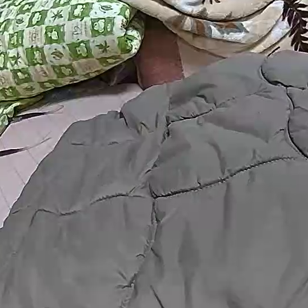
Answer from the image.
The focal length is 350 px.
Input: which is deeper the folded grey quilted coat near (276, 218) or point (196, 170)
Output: Point (196, 170).
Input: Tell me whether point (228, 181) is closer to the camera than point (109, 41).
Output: Yes.
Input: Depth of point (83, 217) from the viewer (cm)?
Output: 22.0 cm.
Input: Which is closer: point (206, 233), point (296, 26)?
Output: Point (206, 233).
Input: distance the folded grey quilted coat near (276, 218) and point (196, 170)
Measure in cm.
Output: 6.3 cm.
